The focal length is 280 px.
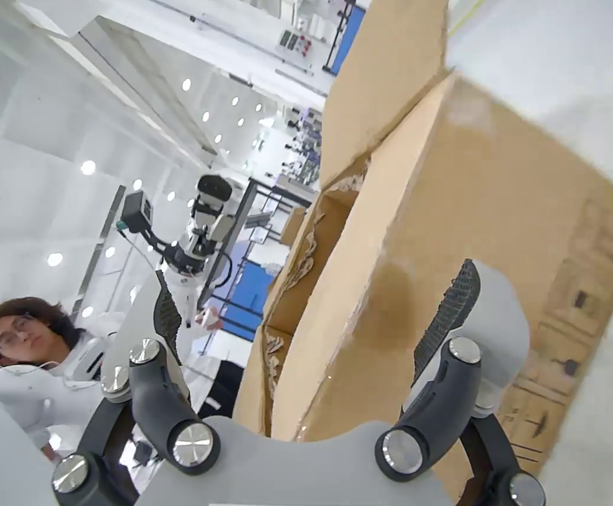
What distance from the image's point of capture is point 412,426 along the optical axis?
65 mm

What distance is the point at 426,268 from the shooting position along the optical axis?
0.517ft

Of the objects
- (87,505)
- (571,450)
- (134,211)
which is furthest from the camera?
(134,211)

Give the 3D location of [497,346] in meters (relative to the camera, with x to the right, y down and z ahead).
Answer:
(0.051, 0.025, 0.074)

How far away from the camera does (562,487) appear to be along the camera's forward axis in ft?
0.470

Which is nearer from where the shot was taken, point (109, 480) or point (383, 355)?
point (109, 480)

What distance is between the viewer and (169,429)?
0.063 metres

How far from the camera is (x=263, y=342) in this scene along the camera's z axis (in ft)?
1.389

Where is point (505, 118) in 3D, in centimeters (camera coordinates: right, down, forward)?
(11.5, -7.9, 15.7)

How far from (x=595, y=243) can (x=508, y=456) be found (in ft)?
0.549

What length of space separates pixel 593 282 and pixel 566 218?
0.045 meters

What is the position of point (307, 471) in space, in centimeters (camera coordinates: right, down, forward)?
(0.0, 4.9, 6.2)

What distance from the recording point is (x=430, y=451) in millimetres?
62

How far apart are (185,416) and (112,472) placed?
2.6 cm

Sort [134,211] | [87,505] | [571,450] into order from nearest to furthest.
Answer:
[87,505] < [571,450] < [134,211]

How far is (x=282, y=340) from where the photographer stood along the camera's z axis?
444 mm

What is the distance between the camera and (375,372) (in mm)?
156

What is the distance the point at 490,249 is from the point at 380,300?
71 mm

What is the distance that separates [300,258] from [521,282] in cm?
35.2

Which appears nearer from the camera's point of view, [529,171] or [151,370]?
[151,370]

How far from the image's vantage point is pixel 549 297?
16.1 centimetres

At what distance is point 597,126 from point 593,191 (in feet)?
0.292
